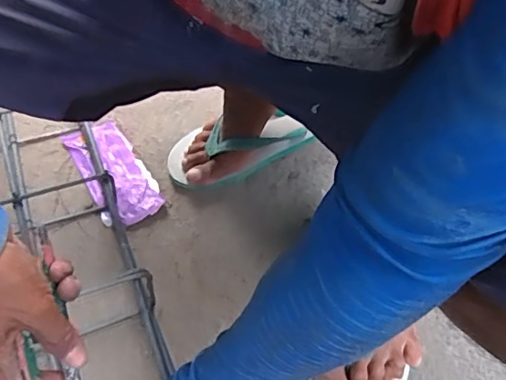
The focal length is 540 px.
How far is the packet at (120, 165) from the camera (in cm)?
78.2
